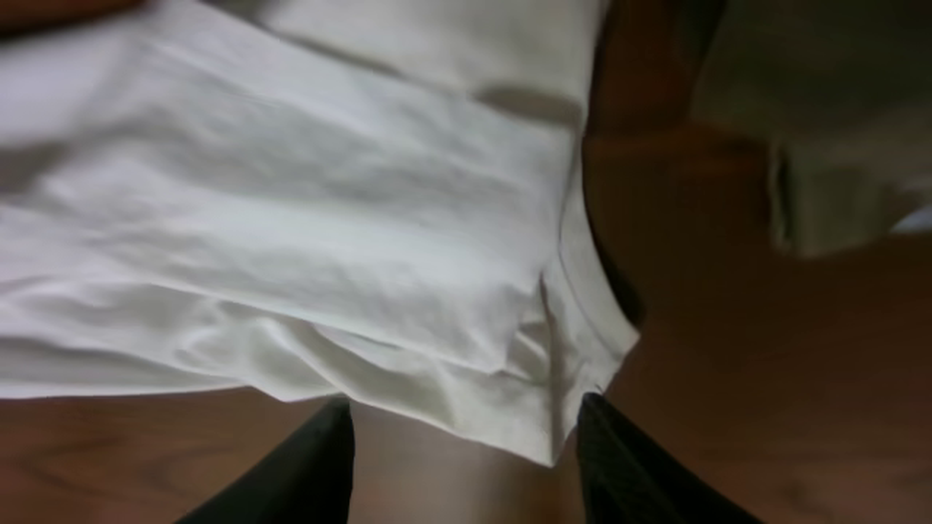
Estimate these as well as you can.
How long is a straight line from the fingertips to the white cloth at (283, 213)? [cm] From the fingertips, the distance to the white cloth at (283, 213) comes to 11.6 cm.
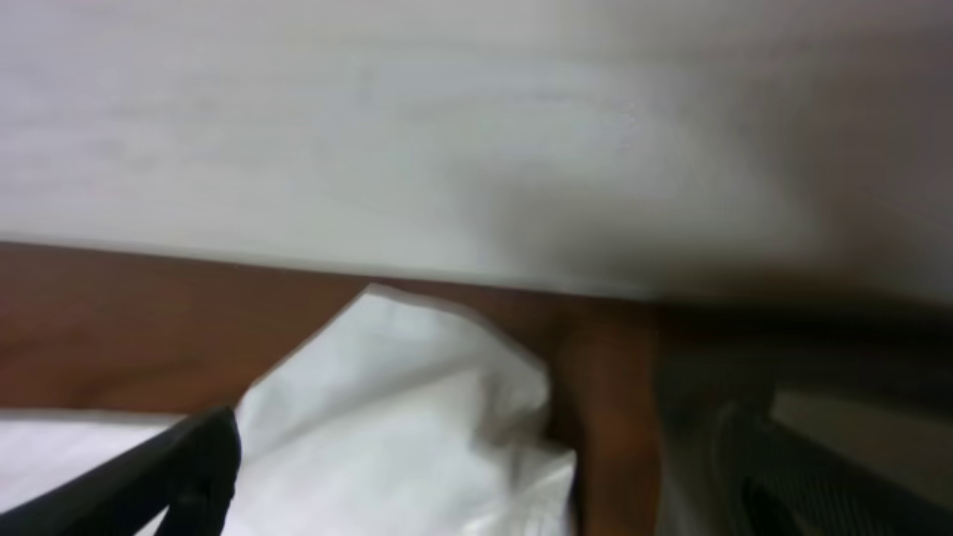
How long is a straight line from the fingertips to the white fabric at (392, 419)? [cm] From the fingertips, the distance to the white fabric at (392, 419) comes to 17.1 cm.
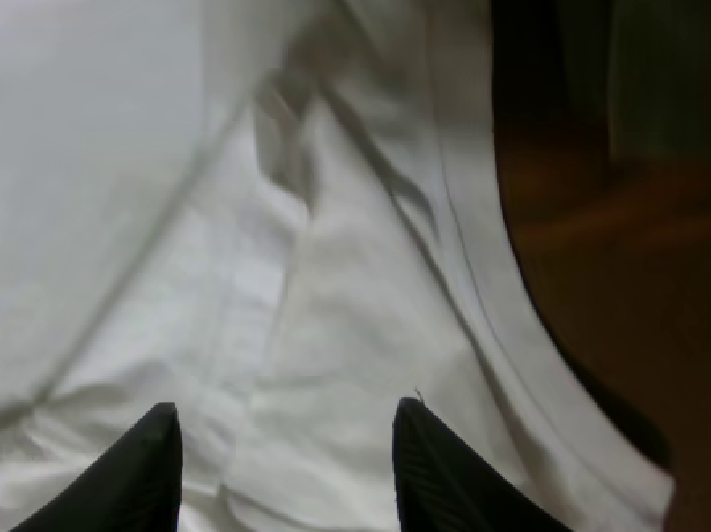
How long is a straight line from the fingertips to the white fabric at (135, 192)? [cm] From the fingertips, the distance to the white fabric at (135, 192) comes to 13.6 cm.
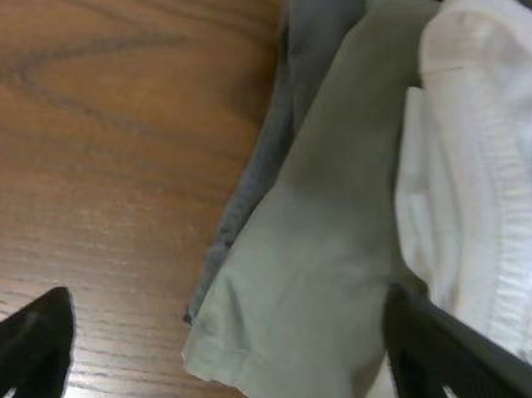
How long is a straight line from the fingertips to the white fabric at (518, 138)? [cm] From the fingertips, the distance to the white fabric at (518, 138) comes to 12.8 cm.
